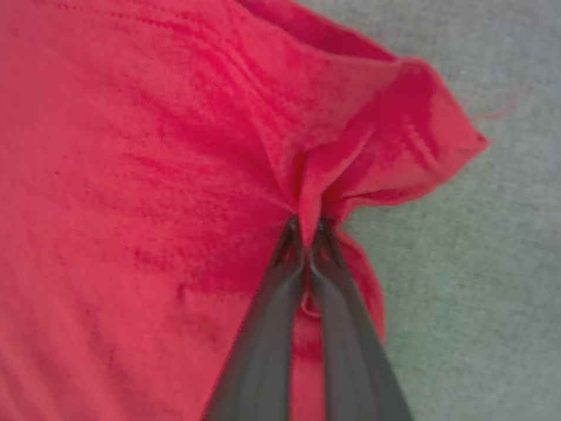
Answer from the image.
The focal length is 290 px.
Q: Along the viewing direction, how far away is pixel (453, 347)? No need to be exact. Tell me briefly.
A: Around 9 centimetres.
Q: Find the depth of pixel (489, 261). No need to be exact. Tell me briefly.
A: 8 centimetres from the camera.
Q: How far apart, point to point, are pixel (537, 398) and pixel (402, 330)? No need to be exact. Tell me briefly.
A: Estimated: 7 centimetres.
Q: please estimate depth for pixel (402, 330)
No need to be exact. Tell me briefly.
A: 9 centimetres, roughly.
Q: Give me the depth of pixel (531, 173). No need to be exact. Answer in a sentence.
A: The camera is 7 centimetres from pixel (531, 173).
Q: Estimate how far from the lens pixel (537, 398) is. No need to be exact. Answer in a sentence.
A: I'd estimate 10 centimetres.
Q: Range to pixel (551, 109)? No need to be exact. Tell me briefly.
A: Estimated at 7 centimetres.
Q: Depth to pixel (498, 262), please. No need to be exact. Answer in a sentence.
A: Pixel (498, 262) sits about 8 centimetres away.
